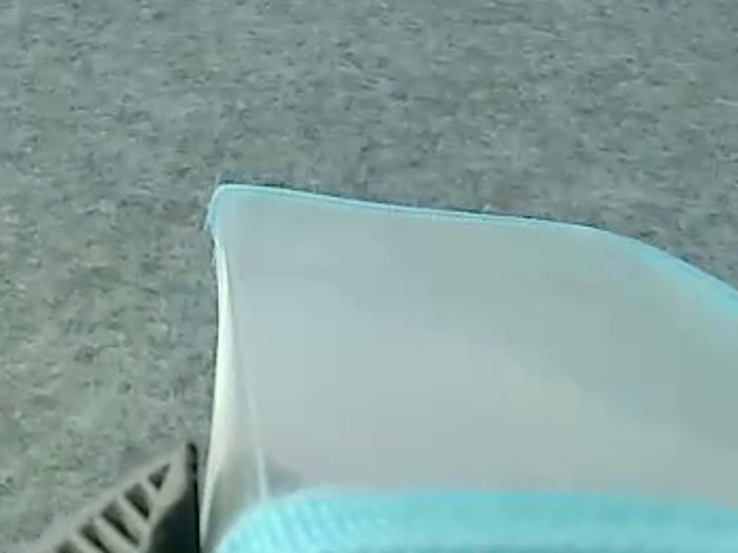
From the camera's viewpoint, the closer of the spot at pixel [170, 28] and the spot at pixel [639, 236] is the spot at pixel [639, 236].
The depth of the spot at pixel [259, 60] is thirty-two centimetres.
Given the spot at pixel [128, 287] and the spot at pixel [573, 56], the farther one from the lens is the spot at pixel [573, 56].
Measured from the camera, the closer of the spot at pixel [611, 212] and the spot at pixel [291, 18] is the spot at pixel [611, 212].
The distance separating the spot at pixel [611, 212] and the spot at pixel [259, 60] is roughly thirteen centimetres.
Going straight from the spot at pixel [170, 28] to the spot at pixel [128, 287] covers twelve centimetres.
